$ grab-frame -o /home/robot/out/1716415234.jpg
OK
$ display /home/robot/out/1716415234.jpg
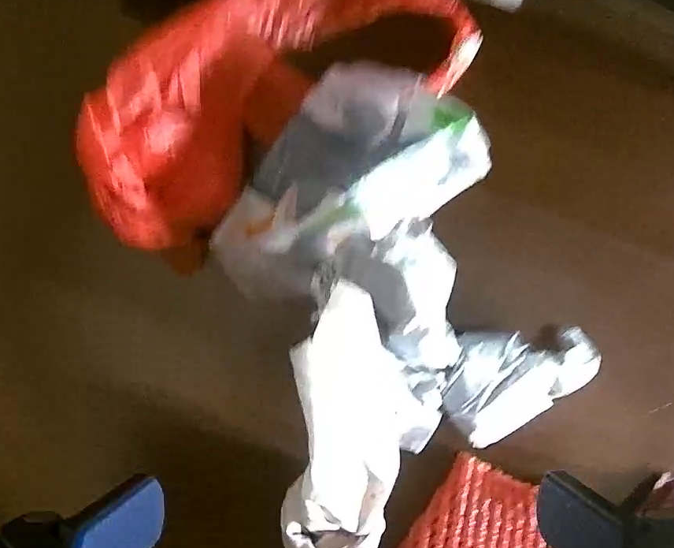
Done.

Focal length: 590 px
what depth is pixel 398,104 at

237 millimetres

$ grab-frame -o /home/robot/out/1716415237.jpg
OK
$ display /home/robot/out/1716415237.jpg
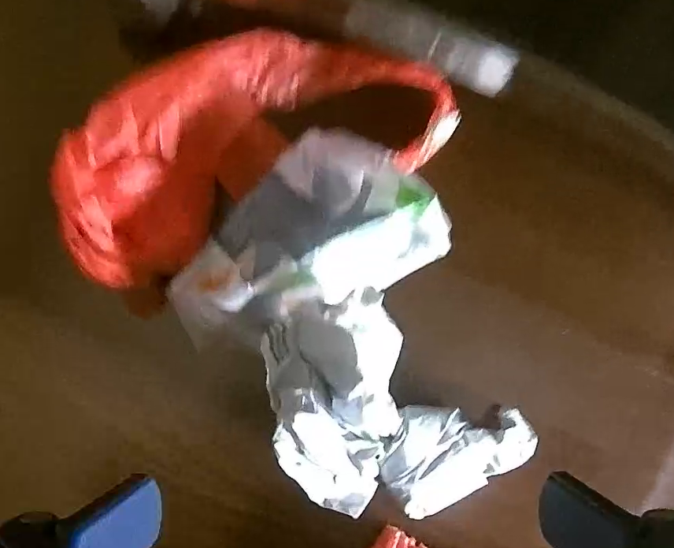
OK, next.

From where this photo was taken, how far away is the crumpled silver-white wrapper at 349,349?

217 millimetres

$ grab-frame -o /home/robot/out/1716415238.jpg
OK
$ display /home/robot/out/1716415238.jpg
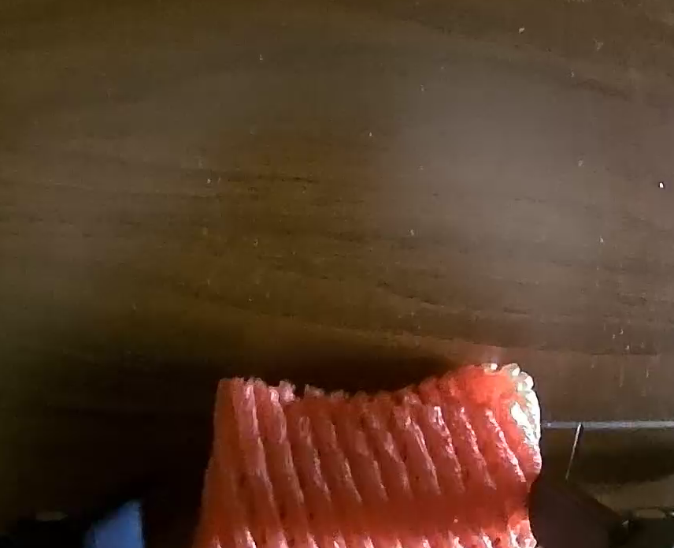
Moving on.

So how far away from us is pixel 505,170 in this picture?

145 millimetres

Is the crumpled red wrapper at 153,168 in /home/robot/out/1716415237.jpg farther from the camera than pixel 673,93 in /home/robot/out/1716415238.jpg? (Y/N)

Y

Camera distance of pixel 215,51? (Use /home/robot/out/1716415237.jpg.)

255 millimetres

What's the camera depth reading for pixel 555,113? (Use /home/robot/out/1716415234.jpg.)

276 millimetres

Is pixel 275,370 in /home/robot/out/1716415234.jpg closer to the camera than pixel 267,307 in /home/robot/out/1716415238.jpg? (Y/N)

N

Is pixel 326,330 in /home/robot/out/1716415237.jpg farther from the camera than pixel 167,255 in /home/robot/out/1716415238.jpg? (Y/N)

Y

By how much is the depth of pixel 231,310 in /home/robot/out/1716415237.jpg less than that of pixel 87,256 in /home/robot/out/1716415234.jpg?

47 millimetres

